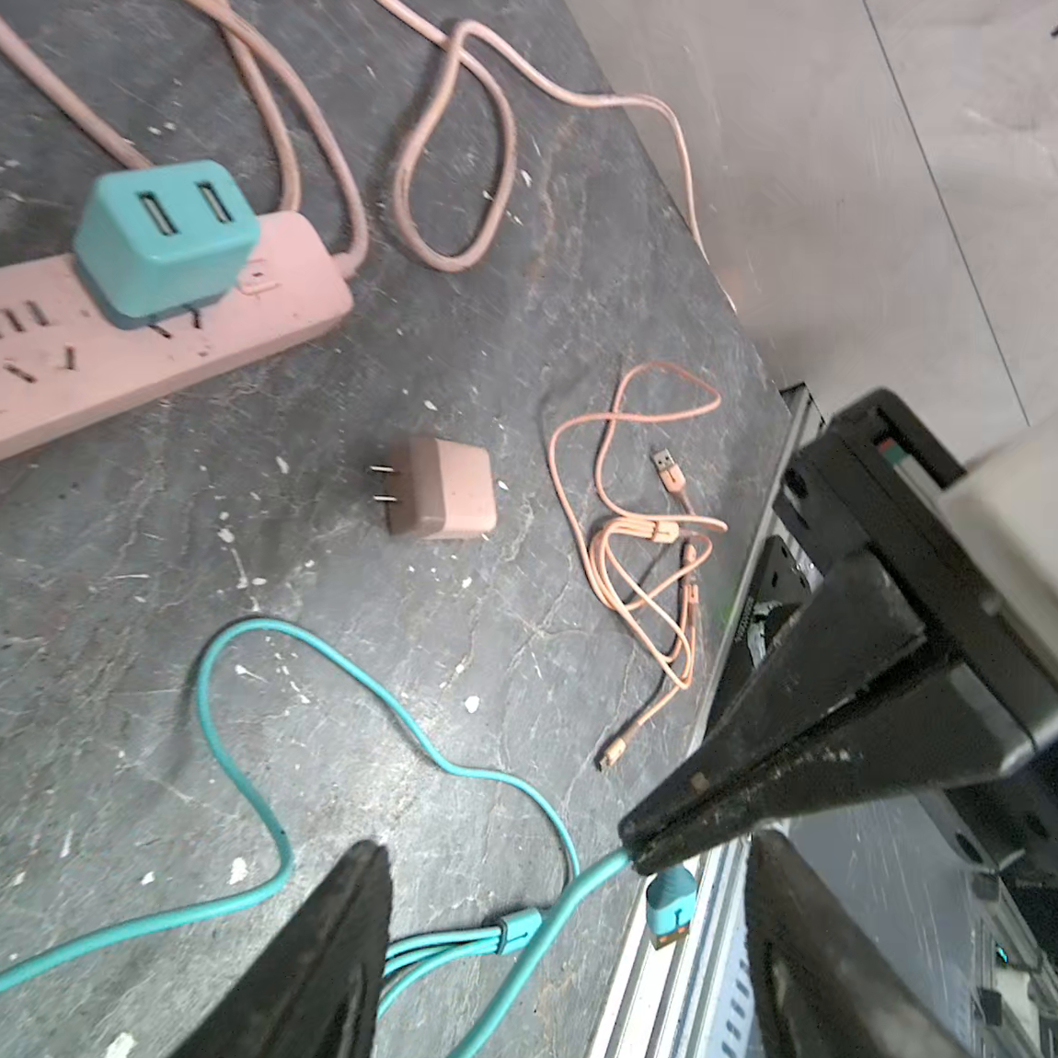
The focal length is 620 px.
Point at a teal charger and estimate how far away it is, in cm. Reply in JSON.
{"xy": [167, 224], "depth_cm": 17.9}
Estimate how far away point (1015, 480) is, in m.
0.063
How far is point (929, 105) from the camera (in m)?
0.499
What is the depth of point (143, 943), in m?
0.196
